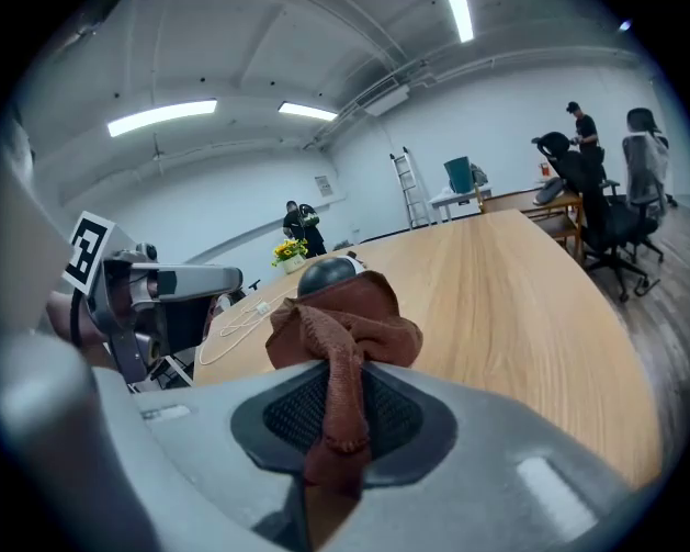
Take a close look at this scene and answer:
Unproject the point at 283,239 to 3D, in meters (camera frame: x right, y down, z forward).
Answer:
(-1.255, -0.742, 3.245)

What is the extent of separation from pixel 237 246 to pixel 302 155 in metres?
2.775

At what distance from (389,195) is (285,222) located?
2573 mm

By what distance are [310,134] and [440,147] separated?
2.907 metres

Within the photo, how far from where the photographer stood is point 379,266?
415 mm

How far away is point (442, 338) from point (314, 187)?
436.5 centimetres

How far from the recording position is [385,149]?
3272 millimetres

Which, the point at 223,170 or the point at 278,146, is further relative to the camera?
the point at 278,146

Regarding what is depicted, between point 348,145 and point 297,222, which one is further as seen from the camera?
point 348,145

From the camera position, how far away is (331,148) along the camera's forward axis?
13.144 feet

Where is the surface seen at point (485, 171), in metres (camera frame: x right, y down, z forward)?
(2.643, -1.987, 2.269)

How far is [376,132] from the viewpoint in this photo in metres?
3.156

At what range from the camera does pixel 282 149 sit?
10.465ft

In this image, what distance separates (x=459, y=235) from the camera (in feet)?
1.219

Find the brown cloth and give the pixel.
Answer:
(342, 325)

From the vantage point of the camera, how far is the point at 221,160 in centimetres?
232.0

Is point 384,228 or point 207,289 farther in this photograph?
point 384,228

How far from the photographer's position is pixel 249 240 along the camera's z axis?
2771 mm
